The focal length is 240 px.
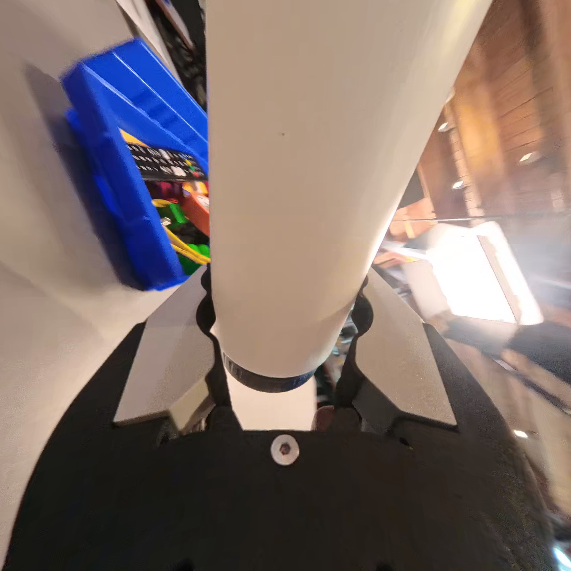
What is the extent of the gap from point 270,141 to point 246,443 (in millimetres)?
72

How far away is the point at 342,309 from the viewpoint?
103mm

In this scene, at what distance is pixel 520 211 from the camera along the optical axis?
2926 mm

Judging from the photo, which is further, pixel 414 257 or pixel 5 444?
pixel 414 257

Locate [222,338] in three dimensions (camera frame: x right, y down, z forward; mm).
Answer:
(-31, 26, 118)

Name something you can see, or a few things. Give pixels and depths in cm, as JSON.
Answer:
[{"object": "bottle", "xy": [309, 154], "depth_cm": 6.2}, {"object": "bin", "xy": [123, 160], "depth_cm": 20.7}]

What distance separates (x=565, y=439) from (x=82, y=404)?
19.632ft

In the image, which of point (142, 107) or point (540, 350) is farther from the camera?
point (540, 350)

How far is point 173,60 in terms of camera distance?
143.57 inches

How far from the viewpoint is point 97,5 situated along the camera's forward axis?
369 millimetres

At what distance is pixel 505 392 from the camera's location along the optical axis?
460.1cm

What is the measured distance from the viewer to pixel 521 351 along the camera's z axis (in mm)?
2244

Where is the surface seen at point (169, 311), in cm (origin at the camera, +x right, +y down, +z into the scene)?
(-4.5, 1.0, 9.3)

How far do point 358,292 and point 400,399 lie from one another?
0.050 metres

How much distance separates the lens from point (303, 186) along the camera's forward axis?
0.219 ft

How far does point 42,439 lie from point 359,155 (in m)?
0.204

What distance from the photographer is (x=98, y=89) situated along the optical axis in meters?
0.210

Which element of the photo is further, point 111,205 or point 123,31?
point 123,31
